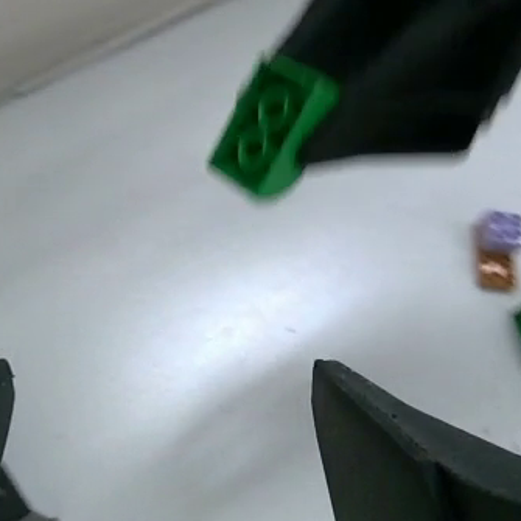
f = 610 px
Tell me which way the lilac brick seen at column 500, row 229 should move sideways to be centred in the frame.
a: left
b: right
a
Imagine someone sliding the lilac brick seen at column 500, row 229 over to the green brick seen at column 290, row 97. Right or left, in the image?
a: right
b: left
b
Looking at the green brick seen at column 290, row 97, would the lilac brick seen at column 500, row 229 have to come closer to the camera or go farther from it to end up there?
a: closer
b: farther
a
